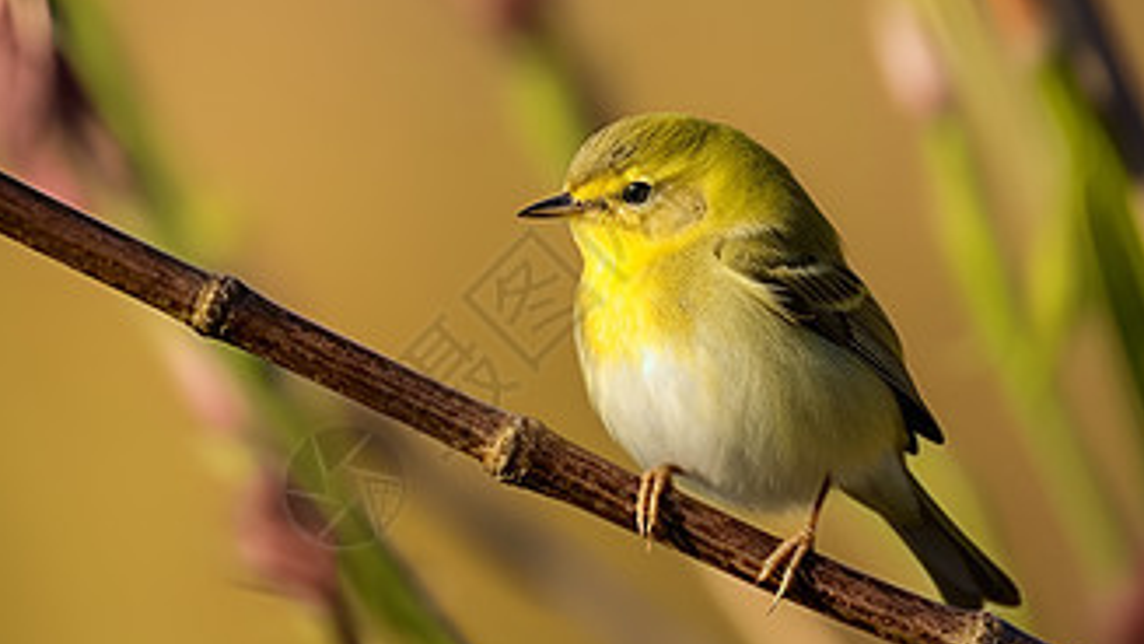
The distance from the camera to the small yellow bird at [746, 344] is 46.9 cm.
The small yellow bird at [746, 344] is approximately 4.5 cm in width.
